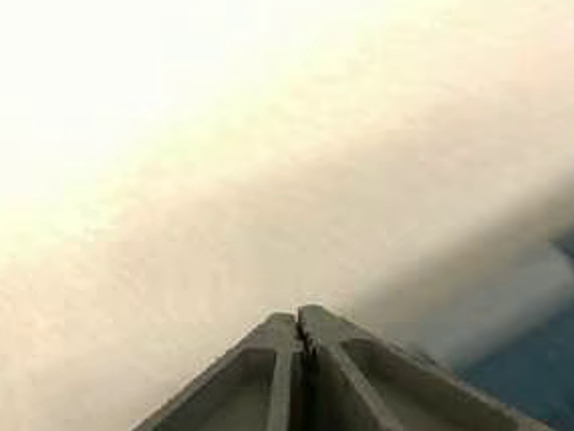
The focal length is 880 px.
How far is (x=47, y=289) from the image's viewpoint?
0.916 ft

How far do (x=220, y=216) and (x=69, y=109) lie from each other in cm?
6.3

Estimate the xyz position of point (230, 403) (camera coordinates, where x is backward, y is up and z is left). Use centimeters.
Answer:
(-10.0, -2.1, 0.7)

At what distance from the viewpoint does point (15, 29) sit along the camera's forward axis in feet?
0.964

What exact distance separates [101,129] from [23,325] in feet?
0.226

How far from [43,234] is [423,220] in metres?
0.123

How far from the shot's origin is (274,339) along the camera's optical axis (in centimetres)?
12.3

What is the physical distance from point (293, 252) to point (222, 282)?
0.025m

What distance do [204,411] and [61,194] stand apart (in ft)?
0.655

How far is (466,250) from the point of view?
11.07 inches

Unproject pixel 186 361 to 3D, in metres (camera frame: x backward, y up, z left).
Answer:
(-0.275, -0.046, 0.032)

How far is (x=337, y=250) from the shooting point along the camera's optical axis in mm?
281

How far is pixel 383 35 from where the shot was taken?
29.3cm

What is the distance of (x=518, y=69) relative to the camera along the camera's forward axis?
29.0 centimetres

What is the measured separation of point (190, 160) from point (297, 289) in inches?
2.15

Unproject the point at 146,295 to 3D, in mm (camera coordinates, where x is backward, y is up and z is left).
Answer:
(-279, -25, 46)

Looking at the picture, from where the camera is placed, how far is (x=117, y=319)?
0.277m

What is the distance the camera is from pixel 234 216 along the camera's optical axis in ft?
0.928
